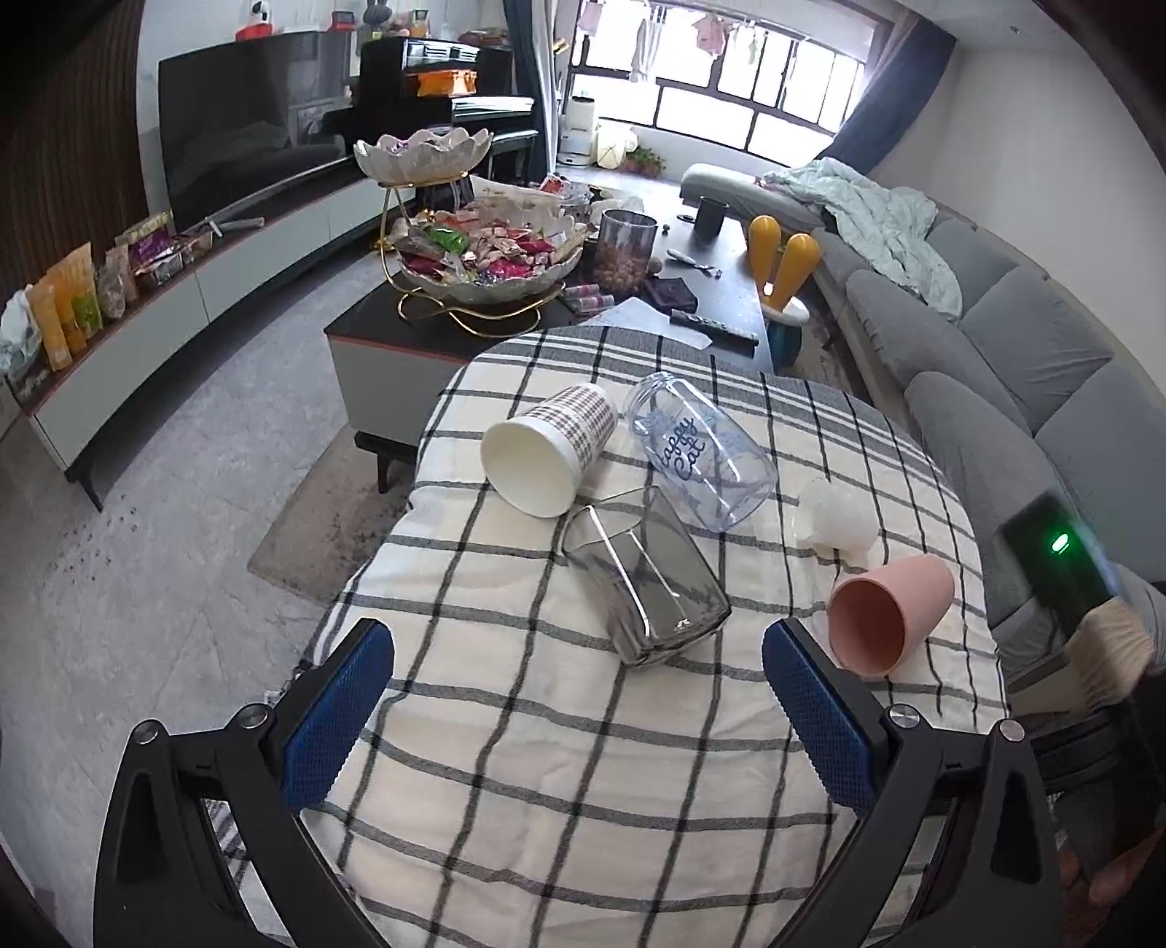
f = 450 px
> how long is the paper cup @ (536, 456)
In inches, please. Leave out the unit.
3.8
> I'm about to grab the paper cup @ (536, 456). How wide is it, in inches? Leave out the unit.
2.4
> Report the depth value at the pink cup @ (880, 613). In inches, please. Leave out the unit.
10.6
